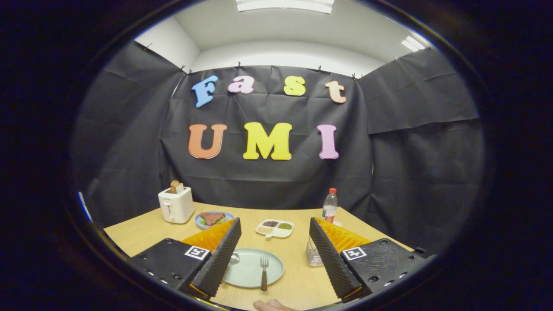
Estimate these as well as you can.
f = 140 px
Give me the range from the camera to the point at (363, 190). In cm, please. A rough figure will do. Digits only.
99
At what distance from the camera does the point at (183, 207) appear, in cm? A rough figure will do. Digits only.
48
i need the depth for the white toaster near (176, 204)
In cm, please. A rough figure will do. Digits only.
44
